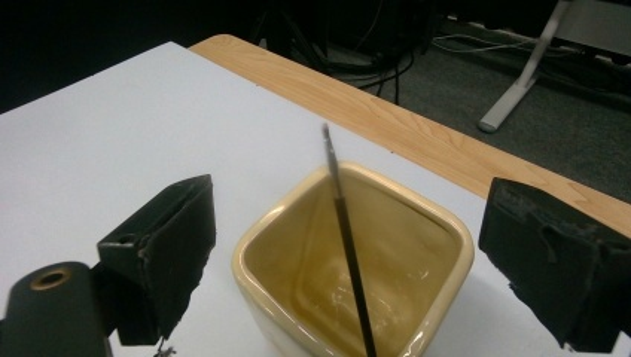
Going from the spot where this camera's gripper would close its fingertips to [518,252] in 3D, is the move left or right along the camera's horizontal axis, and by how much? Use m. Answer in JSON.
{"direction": "right", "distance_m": 0.042}

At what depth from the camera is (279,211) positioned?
14.8 centimetres

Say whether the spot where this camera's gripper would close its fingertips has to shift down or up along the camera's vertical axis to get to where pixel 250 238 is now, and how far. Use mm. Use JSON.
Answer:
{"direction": "down", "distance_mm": 19}

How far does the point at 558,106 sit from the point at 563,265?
5.591ft

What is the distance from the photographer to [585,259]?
0.062m

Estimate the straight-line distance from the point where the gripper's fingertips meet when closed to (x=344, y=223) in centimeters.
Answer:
7.7

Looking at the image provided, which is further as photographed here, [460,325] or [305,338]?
[460,325]

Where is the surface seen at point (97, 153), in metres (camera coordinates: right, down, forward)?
(-0.229, -0.025, 0.339)

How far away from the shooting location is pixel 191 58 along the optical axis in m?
0.464

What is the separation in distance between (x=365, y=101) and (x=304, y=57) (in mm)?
1250

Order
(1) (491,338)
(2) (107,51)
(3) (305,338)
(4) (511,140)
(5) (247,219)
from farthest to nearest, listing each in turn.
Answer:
1. (4) (511,140)
2. (2) (107,51)
3. (5) (247,219)
4. (1) (491,338)
5. (3) (305,338)

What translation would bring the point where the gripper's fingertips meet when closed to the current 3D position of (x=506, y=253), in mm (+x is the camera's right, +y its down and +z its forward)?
(41, 13, -29)

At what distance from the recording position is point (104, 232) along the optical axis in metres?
0.274

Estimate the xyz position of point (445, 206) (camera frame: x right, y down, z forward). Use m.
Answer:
(0.115, 0.025, 0.284)

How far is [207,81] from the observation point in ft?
1.392

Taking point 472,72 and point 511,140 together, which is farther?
point 472,72

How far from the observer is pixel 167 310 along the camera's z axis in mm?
70

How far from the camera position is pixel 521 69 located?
1.600 metres

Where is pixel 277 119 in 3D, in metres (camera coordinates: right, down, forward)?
(-0.042, -0.066, 0.368)

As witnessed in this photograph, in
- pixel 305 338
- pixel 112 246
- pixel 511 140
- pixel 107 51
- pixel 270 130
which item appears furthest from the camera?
pixel 511 140

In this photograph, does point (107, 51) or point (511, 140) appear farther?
point (511, 140)

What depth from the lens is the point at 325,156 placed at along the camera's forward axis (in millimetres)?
327

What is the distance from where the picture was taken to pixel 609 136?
1272 mm

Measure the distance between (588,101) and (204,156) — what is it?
173.1 centimetres

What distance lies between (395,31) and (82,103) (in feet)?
4.488

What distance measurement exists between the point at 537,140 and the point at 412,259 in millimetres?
1383

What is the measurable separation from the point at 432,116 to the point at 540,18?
857mm
